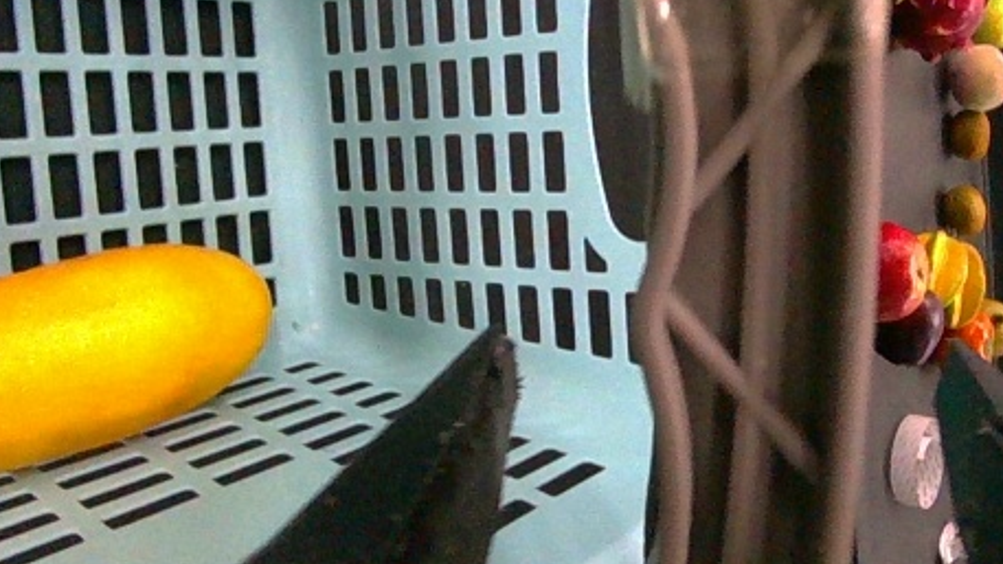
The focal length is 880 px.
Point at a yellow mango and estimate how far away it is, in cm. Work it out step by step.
Position in the image: (77, 361)
Endpoints: (69, 260), (116, 441)
Apparent size = √((116 - 69)² + (441 - 260)²) = 187 px
True size ≈ 5.6 cm
Depth = focal length × true size / apparent size = 880 × 5.6 / 187 = 26.4 cm
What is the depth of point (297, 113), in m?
0.356
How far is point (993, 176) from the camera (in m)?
1.248
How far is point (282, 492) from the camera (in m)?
0.253
